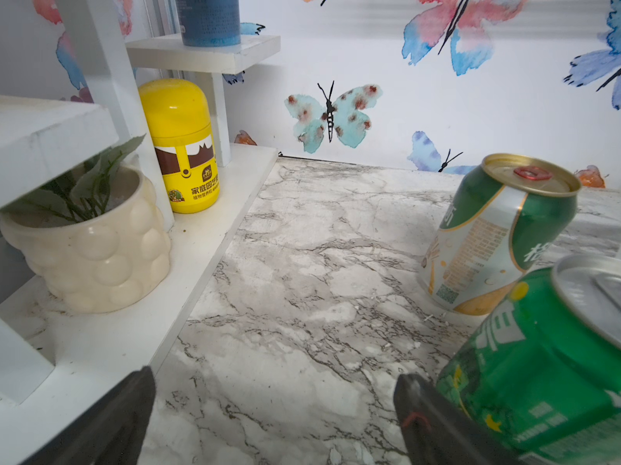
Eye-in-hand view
hmm, the dark green can @ x=493, y=233... left of my hand or right?
a: left
b: right
-> b: right
Measured only along the gripper's pointing direction, how far away from the fingertips is the dark green can @ x=493, y=233?
a: 0.20 m
b: 0.30 m
c: 0.14 m
d: 0.09 m
-> d: 0.09 m
Up or down, in the image from the gripper's camera, to point the fingers at the yellow jar @ x=181, y=144?
a: up
b: down
-> a: up
The cream plant pot @ x=94, y=250 is the target. How far do I shift sideways and vertically to align?
a: right 0.12 m; up 0.00 m
b: left 0.12 m; up 0.00 m
-> b: left 0.12 m; up 0.00 m
How far is the fingertip position from the bright green can @ x=543, y=362?
a: 0.27 m
b: 0.17 m
c: 0.11 m
d: 0.07 m
-> c: 0.11 m
Is the yellow jar @ x=181, y=144 to your left, gripper-wise?
a: Yes
b: No
-> a: Yes
on the wrist cam picture how far up or down is the dark green can @ x=493, y=233 from where the fingers aim
A rough figure will do.
-> Up 0.01 m.
